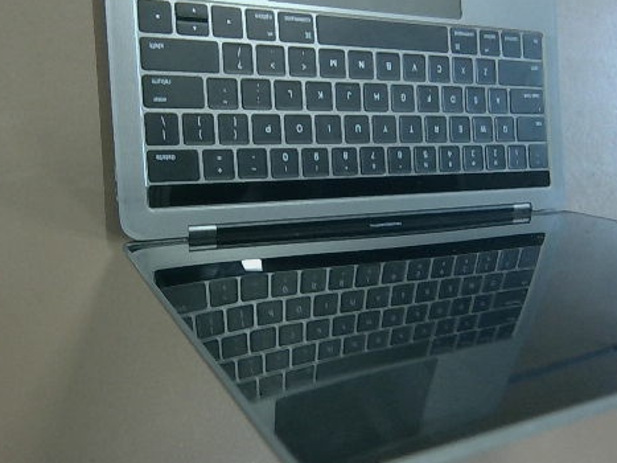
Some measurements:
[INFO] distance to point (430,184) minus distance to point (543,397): 22 centimeters
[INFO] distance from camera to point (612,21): 47 centimeters
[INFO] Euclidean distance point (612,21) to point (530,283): 30 centimeters
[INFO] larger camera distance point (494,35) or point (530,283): point (494,35)
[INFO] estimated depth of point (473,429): 15 centimeters
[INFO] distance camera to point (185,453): 33 centimeters
